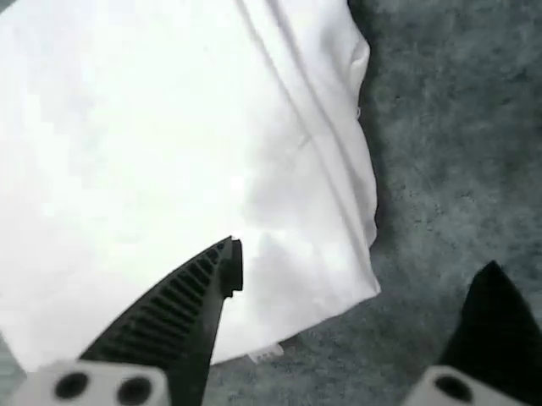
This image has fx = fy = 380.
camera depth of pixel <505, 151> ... 0.13 m
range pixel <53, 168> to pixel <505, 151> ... 0.18 m
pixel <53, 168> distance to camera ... 0.17 m
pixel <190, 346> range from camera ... 0.09 m
